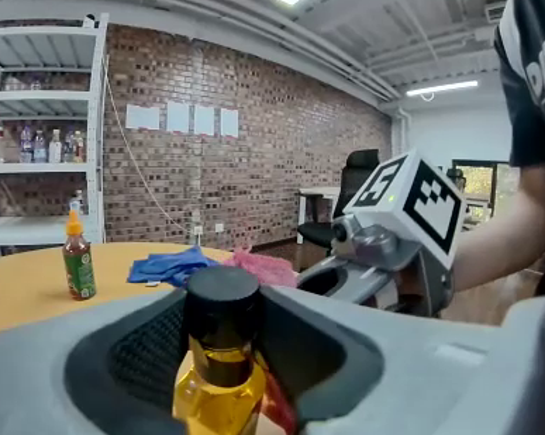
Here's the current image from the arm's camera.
* **the blue cloth near (169,268) camera depth (cm):** 46
* **closest between the spot at (317,142) and the white rack near (28,158):** white rack near (28,158)
* **true distance the spot at (403,285) to the sauce bottle near (79,262) (cm):** 46
